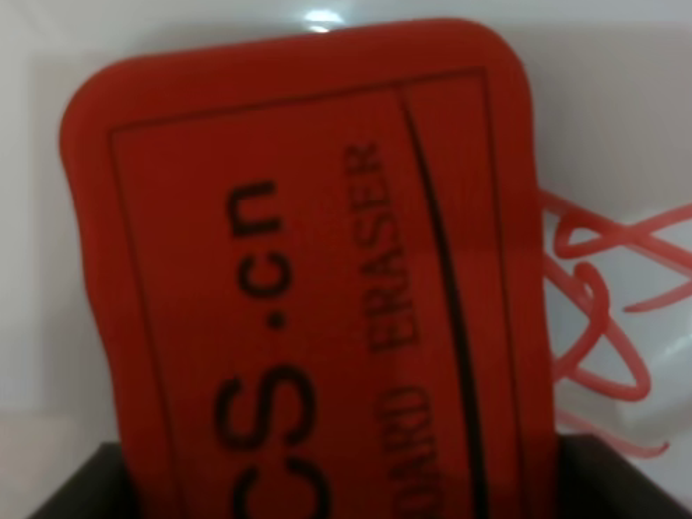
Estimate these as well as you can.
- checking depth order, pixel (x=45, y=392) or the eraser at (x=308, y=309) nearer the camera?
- the eraser at (x=308, y=309)
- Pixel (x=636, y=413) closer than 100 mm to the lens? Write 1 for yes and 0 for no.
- 0
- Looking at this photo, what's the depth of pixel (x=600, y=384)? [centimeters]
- 15.2 cm
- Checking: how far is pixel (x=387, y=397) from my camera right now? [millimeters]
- 108 mm
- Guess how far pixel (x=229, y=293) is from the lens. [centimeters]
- 10.4 cm
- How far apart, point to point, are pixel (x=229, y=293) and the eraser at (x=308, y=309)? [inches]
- 0.4 in
